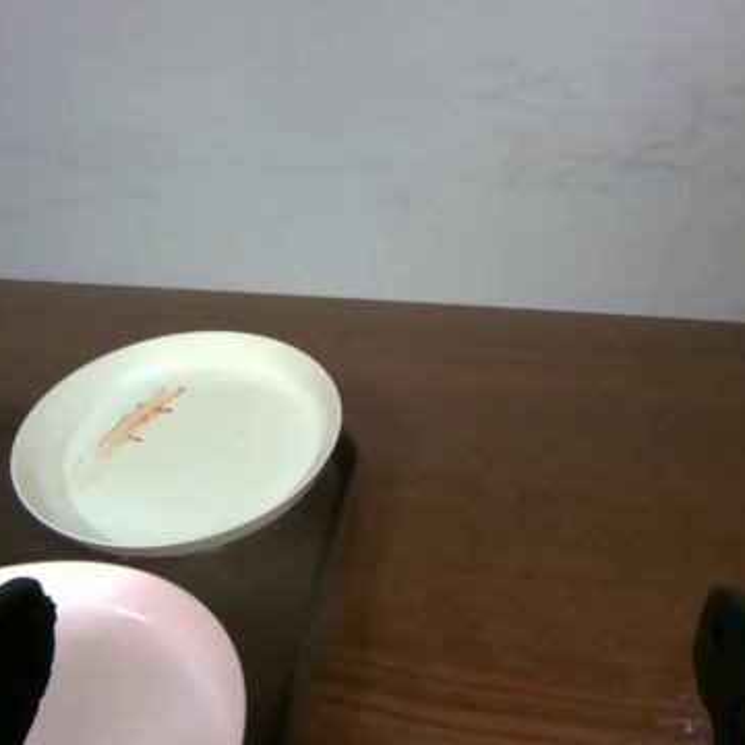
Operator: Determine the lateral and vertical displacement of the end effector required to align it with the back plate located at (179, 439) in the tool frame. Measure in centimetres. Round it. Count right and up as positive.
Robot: [-12, -14]
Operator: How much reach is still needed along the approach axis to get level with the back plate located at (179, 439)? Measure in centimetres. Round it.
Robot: 28
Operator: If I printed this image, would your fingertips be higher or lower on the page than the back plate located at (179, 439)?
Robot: lower
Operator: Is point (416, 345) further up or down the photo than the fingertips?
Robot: up
